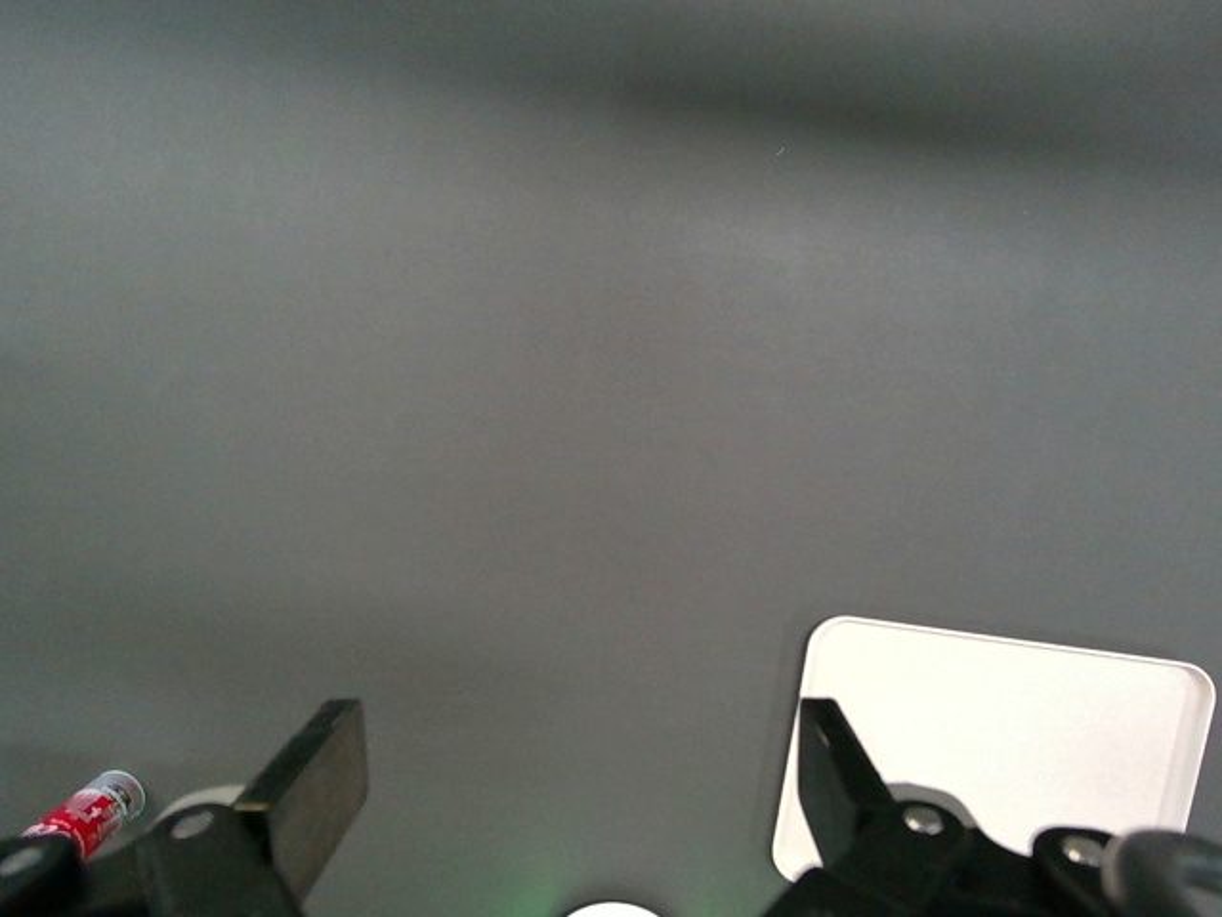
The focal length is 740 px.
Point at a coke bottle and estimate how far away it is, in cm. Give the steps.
Position in the image: (88, 812)
Edges: (73, 796), (107, 840)
Span in pixels = sqrt((107 - 73)^2 + (840 - 796)^2) = 56 px
Real span ≈ 5.2 cm
Distance = focal length * real span / span in pixels = 740 * 5.2 / 56 = 68.7 cm
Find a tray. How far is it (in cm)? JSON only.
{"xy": [1012, 746], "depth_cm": 67.7}
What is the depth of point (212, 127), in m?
0.625
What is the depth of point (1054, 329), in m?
0.639
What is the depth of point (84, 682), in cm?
68.0
